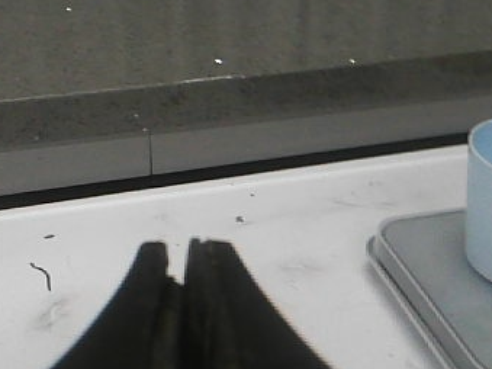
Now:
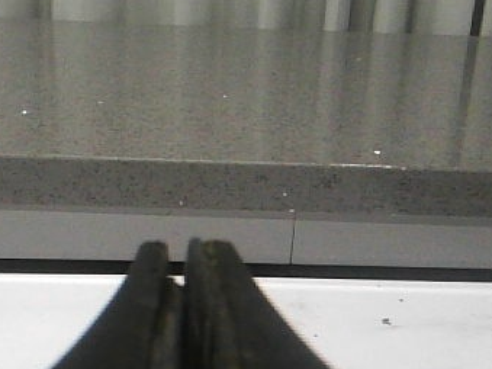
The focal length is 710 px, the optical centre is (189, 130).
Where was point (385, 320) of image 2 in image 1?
[238, 218]
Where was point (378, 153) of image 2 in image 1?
[219, 62]
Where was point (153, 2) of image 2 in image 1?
out of view
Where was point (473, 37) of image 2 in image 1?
out of view
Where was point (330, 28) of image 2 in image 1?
out of view
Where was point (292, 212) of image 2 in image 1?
[145, 131]
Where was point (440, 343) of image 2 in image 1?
[285, 233]
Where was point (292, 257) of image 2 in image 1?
[152, 169]
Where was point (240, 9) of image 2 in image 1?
out of view
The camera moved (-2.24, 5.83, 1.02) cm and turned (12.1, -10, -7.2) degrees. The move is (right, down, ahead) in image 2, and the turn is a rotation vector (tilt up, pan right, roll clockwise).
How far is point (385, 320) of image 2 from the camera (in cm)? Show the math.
Same point in image 1: (238, 218)
Lens distortion: small
Corrected for the turn = (238, 218) rotated by (-12.1, 10, 7.2) degrees = (349, 396)
Parallax in y = 396 - 320 = 76 px
Pixels from centre = 396 - 130 = 266 px
Depth = (focal length · move down - pixels from centre · move ahead) / parallax = (710 · 5.83 - 266 · 1.02) / 76 = (4139.3 - 271.32) / 76 = 3867.98 / 76 = 50.9 cm
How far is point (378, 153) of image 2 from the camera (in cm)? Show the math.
Same point in image 1: (219, 62)
Lens distortion: small
Corrected for the turn = (219, 62) rotated by (-12.1, 10, 7.2) degrees = (345, 225)
Parallax in y = 225 - 153 = 72 px
Pixels from centre = 225 - 130 = 95 px
Depth = (focal length · move down - pixels from centre · move ahead) / parallax = (710 · 5.83 - 95 · 1.02) / 72 = (4139.3 - 96.9) / 72 = 4042.4 / 72 = 56.1 cm
